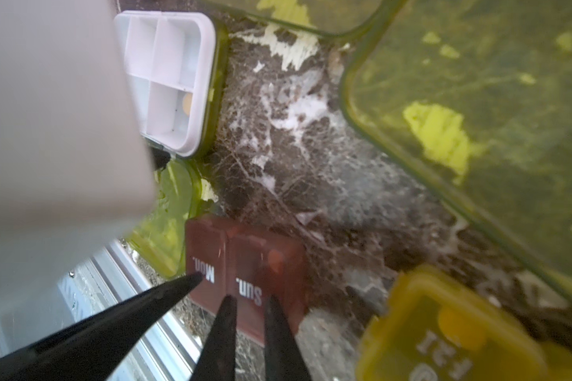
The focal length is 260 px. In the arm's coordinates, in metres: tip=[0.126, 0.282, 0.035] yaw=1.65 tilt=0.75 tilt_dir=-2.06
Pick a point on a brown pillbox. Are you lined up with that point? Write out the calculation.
Brown pillbox: at (249, 261)
Spot straight below the gripper: (262, 299)
Offset right in the picture ≈ -0.007 m
Offset up in the picture ≈ 0.012 m
Picture right, in the arm's axes = (cos(yaw), sin(yaw)) = (cos(1.65), sin(1.65)) = (-0.079, 0.997)
Picture up, in the arm's axes = (-sin(yaw), cos(yaw)) = (-0.997, -0.079)
Move = offset right × picture right + offset up × picture up = -0.007 × (-0.079, 0.997) + 0.012 × (-0.997, -0.079) = (-0.011, -0.008) m
Goal = tip + move = (0.126, 0.282) + (-0.011, -0.008) = (0.115, 0.274) m
Distance to move = √((-0.011)² + (-0.008)²) = 0.014 m
Lined up (within 0.02 m)? 0.014 < 0.02, so yes
